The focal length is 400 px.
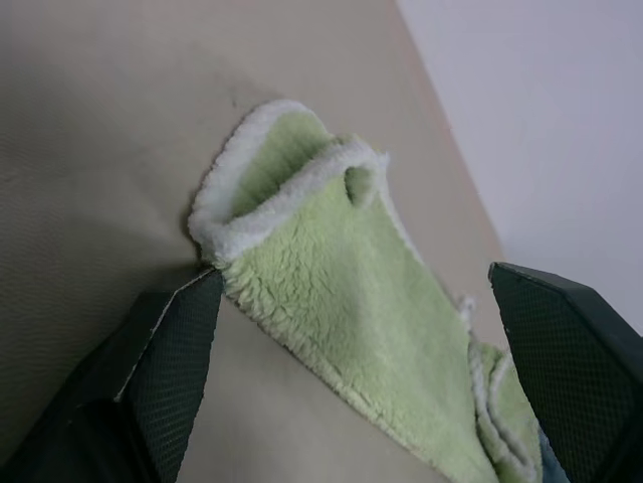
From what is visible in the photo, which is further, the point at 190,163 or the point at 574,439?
the point at 190,163

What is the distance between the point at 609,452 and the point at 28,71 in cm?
12.5

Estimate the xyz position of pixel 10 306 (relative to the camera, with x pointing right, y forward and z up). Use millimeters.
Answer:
(-54, 68, -11)

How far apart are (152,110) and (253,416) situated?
0.08m

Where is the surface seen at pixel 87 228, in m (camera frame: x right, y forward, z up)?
(-0.049, 0.083, 0.003)

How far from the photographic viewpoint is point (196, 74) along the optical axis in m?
0.12

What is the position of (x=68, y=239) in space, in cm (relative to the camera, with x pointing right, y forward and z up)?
(-5.1, 7.9, 0.1)

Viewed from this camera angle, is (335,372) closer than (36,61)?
No

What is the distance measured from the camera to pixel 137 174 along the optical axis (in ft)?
0.31

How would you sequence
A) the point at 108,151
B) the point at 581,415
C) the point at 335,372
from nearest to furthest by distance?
the point at 581,415, the point at 108,151, the point at 335,372

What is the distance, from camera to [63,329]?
73 mm

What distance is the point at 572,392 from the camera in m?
0.07

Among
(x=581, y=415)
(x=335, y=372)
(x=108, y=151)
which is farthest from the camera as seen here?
(x=335, y=372)

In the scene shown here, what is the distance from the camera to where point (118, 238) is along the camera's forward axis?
0.09 meters

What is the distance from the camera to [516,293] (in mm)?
88

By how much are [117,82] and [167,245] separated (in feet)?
0.14

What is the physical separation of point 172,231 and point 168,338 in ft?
0.12

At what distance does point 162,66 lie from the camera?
0.11 m

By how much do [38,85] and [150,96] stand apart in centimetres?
2.7

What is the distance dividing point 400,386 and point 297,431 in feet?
0.21

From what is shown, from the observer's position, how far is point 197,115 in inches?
4.51

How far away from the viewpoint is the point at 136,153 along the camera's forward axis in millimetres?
95
